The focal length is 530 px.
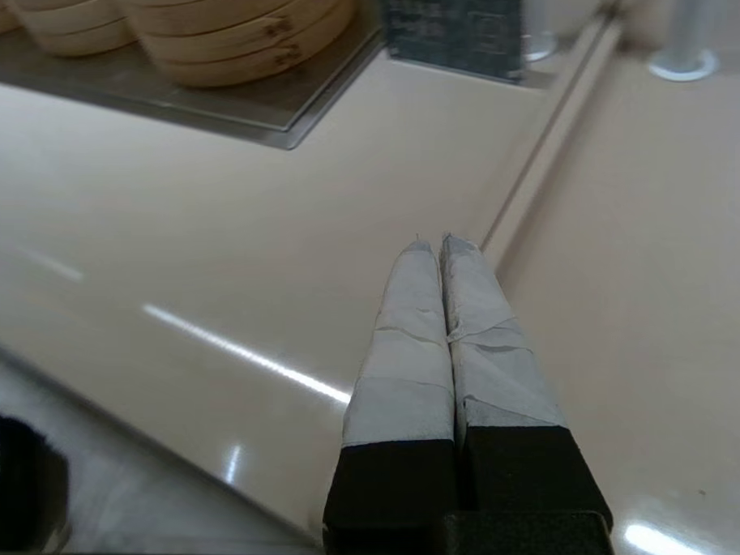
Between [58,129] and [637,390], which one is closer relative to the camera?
[637,390]

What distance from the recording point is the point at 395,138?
50.9 cm

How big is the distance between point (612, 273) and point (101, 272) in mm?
433

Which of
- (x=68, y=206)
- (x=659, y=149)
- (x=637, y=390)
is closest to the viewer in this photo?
(x=637, y=390)

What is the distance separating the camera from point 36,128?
0.699 meters

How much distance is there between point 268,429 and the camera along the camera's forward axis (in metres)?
0.351

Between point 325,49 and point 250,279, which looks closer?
point 250,279

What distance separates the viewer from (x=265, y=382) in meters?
0.374

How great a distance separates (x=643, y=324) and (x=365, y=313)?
0.190 meters

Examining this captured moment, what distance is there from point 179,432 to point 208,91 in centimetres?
44.3

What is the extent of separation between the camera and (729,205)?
0.370 m

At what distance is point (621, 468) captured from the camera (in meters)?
0.283

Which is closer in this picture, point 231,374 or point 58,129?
point 231,374

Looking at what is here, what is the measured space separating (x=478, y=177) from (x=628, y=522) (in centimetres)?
28.5

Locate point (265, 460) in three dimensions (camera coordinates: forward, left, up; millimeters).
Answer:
(338, 67, -118)

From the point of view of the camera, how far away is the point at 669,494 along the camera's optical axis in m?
0.269

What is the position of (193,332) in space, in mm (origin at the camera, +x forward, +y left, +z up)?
(417, 138, -43)

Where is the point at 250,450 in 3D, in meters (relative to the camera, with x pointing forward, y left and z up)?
(0.345, 0.078, -0.114)

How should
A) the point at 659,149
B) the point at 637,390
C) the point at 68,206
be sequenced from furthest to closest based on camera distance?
the point at 68,206
the point at 659,149
the point at 637,390

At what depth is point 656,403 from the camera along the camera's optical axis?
11.81 inches

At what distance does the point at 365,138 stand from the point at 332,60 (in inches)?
6.53

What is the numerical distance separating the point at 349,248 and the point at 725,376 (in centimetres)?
27.7

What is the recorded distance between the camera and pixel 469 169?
458mm
